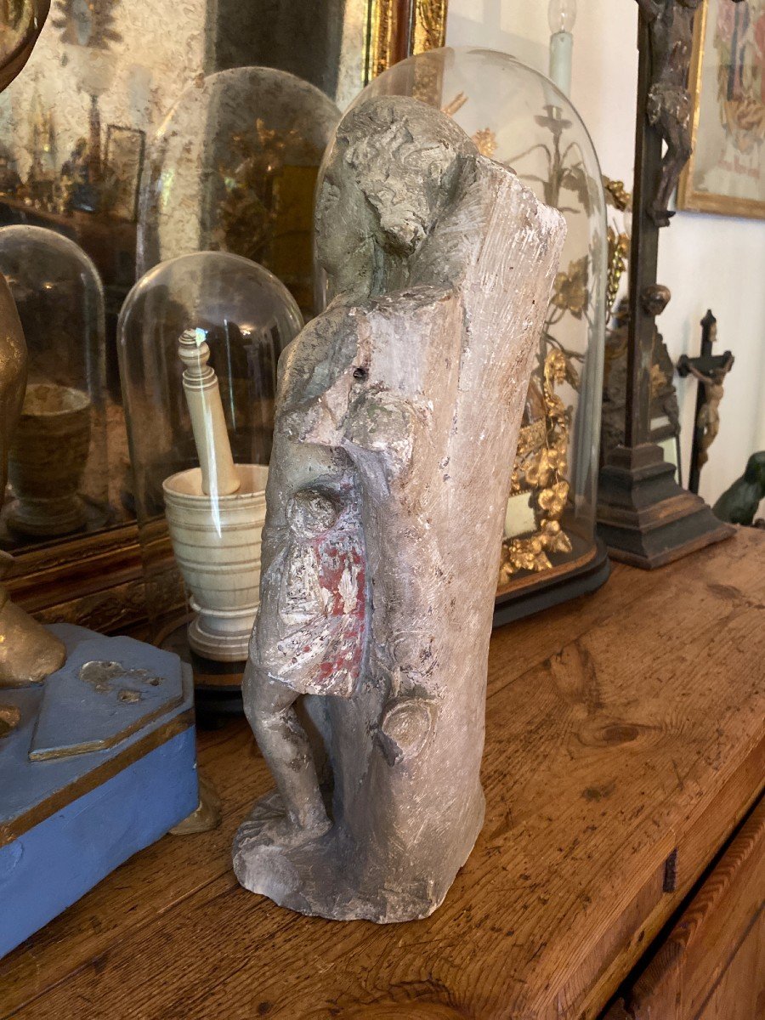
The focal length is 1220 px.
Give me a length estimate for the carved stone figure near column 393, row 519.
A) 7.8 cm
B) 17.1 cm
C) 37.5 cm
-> C
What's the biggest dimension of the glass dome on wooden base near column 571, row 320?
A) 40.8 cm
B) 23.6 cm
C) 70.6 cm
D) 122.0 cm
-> A
